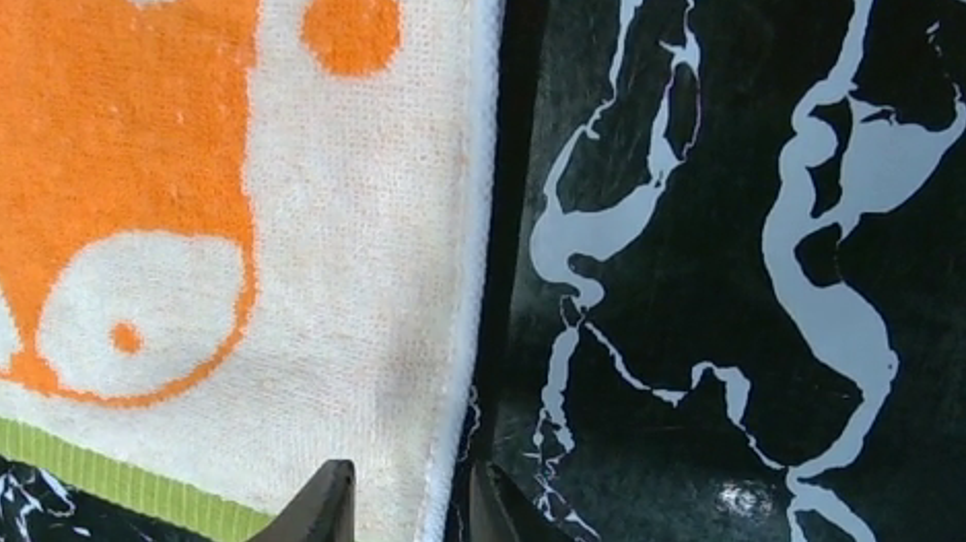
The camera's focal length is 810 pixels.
How deep is the cloth seen at (120, 153) relative to the fingertips, in the gripper's pointing direction? A rough figure will do. -> About 7 centimetres
To grab the cloth seen at (120, 153), do I steer left or right? -> Left
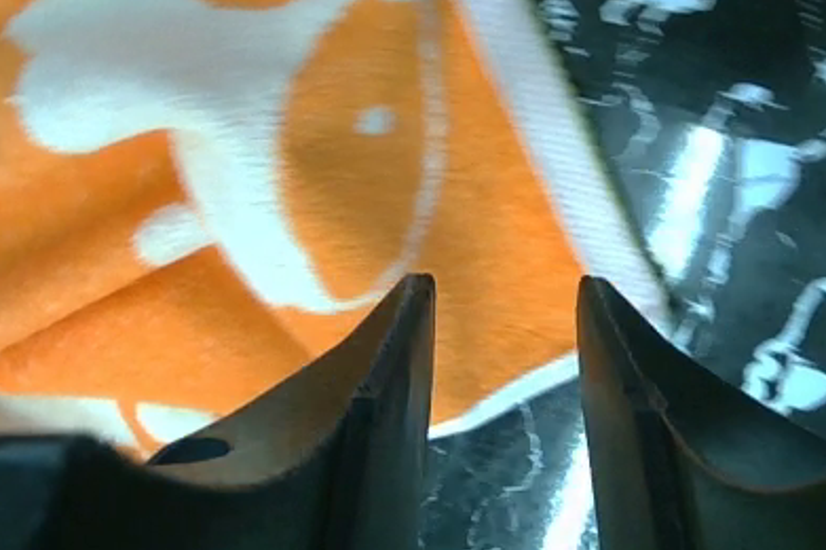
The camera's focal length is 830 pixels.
How deep is the orange towel seen at (197, 68) relative to the fingertips, in the gripper's pointing direction? A rough figure will do. -> About 8 centimetres
To grab the orange towel seen at (197, 68), do I steer left or right? -> Left
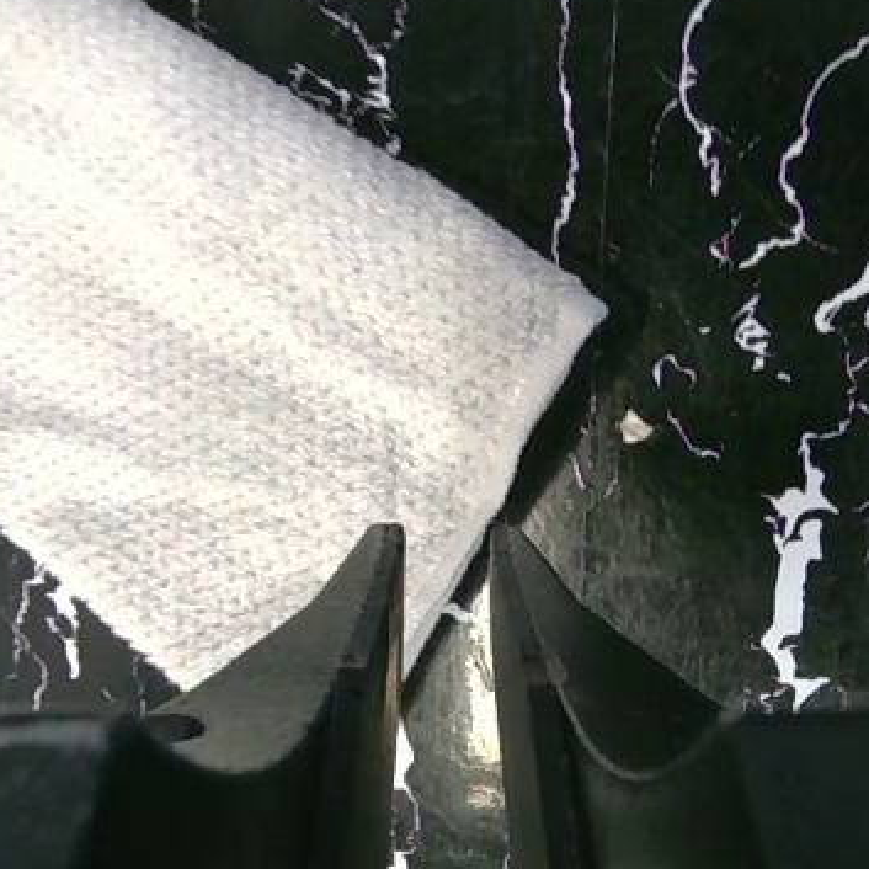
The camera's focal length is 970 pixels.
How deep is the towel seen at (203, 340) relative to the fingertips, in the gripper's pointing direction? A rough figure will do. -> About 7 centimetres
To grab the towel seen at (203, 340), do I steer left or right? -> Left
